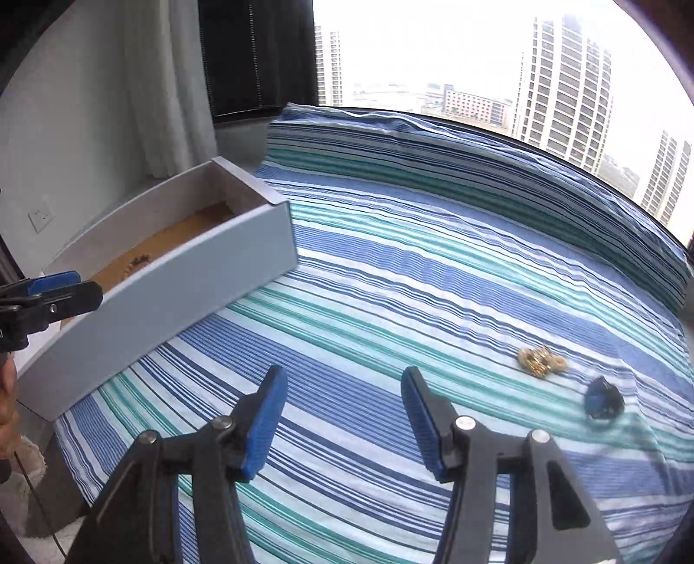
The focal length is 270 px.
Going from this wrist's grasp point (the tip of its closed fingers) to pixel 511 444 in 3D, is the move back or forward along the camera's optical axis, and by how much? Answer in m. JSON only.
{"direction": "back", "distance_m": 0.065}

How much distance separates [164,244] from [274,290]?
286 mm

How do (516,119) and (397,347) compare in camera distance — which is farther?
(516,119)

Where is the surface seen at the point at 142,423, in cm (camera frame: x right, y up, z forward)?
(-22.7, -14.1, 21.3)

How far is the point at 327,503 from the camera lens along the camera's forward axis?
0.582 ft

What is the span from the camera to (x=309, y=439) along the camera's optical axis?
8.56 inches

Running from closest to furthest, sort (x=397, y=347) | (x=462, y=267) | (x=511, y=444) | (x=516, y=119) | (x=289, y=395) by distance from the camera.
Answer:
(x=511, y=444) < (x=289, y=395) < (x=397, y=347) < (x=462, y=267) < (x=516, y=119)

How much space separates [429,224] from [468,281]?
13.9 centimetres

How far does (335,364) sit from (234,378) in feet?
0.356

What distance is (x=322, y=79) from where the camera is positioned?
57.4 centimetres

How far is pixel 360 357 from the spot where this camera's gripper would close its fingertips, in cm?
14.6

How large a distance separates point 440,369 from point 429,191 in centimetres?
39.5

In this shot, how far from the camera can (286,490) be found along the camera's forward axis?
18.5 cm

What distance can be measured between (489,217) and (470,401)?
0.369 m

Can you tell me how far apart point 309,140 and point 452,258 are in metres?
0.444

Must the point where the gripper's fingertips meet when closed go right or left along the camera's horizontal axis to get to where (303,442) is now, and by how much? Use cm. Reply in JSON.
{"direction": "left", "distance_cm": 3.7}

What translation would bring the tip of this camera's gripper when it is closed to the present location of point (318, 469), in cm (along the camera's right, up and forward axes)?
(-2.3, -11.3, 6.9)

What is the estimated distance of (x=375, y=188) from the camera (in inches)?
20.16

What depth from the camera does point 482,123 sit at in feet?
1.611

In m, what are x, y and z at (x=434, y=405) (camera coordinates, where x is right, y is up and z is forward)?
(0.032, -0.038, 0.085)

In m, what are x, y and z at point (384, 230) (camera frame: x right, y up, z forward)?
(0.067, 0.111, 0.418)

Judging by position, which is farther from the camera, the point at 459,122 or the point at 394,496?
the point at 459,122

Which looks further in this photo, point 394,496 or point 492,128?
point 492,128

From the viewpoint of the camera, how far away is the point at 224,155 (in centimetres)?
71.4

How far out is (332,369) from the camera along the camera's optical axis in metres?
0.265

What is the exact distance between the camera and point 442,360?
266 millimetres

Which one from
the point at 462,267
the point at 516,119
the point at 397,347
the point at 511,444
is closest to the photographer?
the point at 511,444
